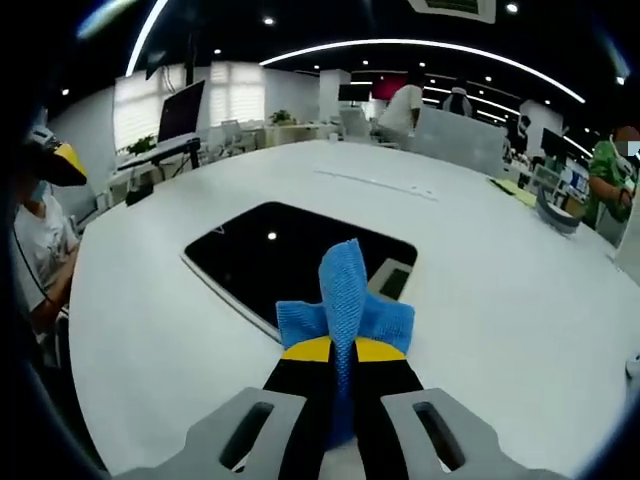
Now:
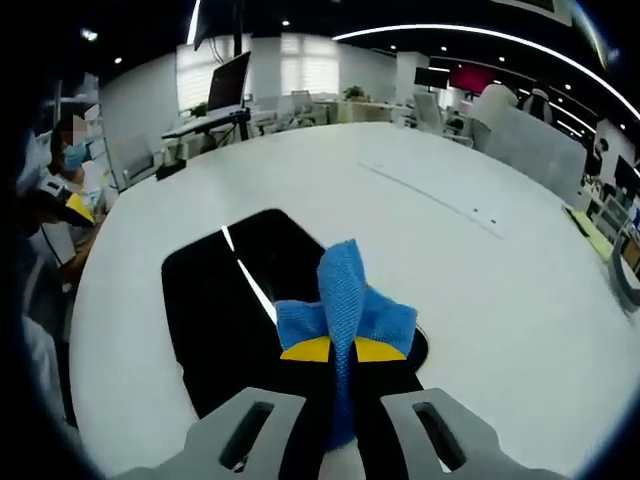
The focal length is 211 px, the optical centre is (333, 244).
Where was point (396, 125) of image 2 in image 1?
[330, 140]
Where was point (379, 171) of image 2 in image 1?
[333, 173]
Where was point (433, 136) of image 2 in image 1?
[363, 145]
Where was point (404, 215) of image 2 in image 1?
[364, 195]
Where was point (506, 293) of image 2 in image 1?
[452, 225]
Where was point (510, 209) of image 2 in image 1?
[441, 184]
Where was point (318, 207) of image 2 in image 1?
[300, 198]
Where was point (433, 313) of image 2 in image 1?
[408, 238]
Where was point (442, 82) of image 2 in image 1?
[365, 95]
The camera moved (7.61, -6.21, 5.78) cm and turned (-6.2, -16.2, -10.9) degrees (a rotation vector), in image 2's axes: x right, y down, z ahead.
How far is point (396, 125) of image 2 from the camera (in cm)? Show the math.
Same point in image 1: (330, 140)
Lens distortion: too large to triangulate
Depth ≈ 82.7 cm
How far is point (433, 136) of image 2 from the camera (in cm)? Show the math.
Same point in image 1: (363, 145)
Lens distortion: too large to triangulate
Depth ≈ 73.2 cm
